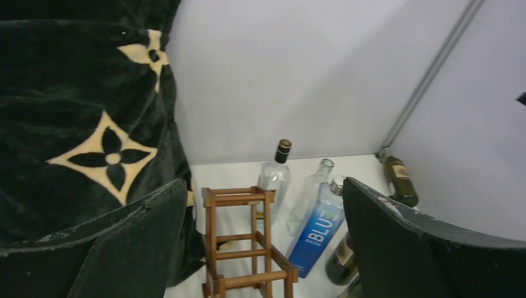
Prompt: whats the distance to the rack at x=227, y=197 from the gripper fingers
Measure in centimeters. Leave out the unit.
Response: 36.5

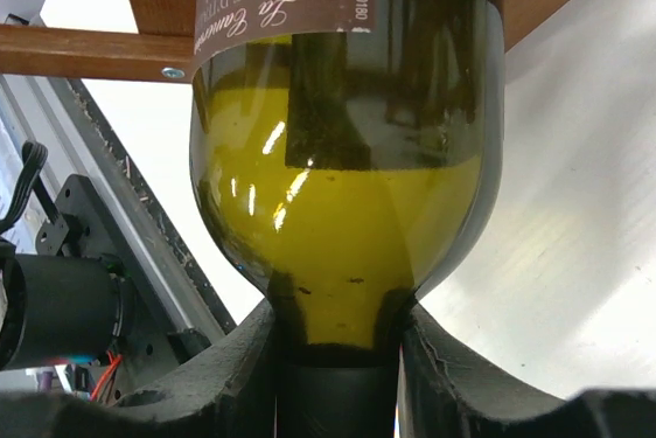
Prompt: whats the distance to the bottle at x=347, y=126 from the gripper fingers
Measure in centimeters. Leave out the unit.
Response: 6.7

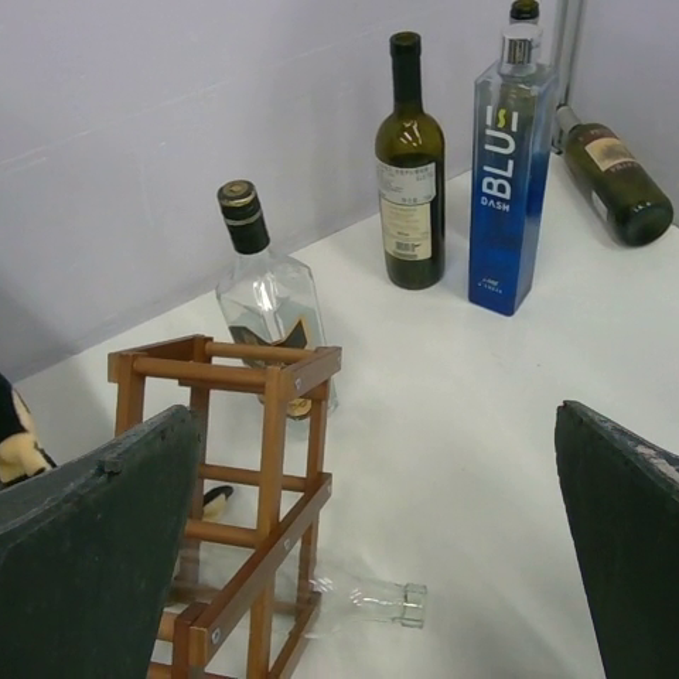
Prompt: whats the distance to the rack at x=283, y=374 from the gripper fingers
Measure in centimeters. Leave out the unit.
Response: 24.1

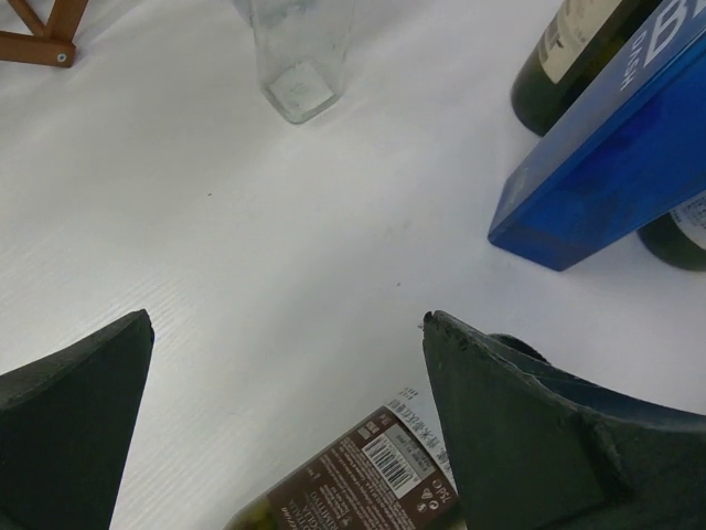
Prompt: whats the distance to the bottle at x=594, y=24 from the gripper fingers
Measure in centimeters. Leave out the unit.
Response: 27.9

